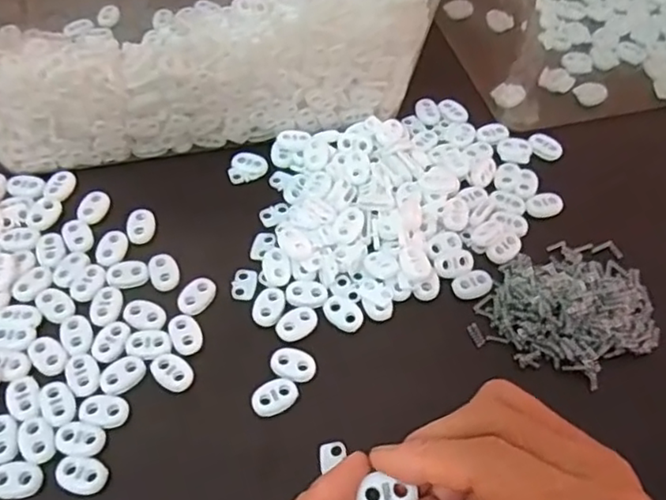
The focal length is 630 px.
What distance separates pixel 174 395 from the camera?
1.011 feet

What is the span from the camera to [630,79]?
0.456 m

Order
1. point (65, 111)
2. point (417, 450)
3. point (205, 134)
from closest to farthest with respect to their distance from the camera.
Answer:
1. point (417, 450)
2. point (65, 111)
3. point (205, 134)

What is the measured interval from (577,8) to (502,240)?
254 mm

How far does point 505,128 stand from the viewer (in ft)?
1.378

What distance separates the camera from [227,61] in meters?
0.349

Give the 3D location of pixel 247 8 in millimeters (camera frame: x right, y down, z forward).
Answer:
(-59, -167, 437)

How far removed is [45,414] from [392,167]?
0.756 feet

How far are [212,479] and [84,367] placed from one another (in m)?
0.085

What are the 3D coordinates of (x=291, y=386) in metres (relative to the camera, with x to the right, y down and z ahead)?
(-0.021, 0.067, 0.311)

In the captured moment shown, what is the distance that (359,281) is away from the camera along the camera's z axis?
0.347 meters

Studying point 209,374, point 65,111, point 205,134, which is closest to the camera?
point 209,374

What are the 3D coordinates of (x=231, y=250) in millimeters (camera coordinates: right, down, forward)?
(-57, 0, 360)

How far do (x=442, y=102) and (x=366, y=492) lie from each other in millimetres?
284

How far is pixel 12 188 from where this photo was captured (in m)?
0.377

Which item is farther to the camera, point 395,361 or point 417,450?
point 395,361

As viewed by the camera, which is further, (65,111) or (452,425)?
(65,111)

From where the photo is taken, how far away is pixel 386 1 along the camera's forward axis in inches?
13.69

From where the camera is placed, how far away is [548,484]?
19.7 centimetres

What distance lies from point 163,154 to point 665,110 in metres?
0.342

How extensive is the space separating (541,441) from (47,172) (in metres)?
0.318

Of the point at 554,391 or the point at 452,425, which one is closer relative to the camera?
the point at 452,425

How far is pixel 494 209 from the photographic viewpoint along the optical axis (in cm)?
37.9
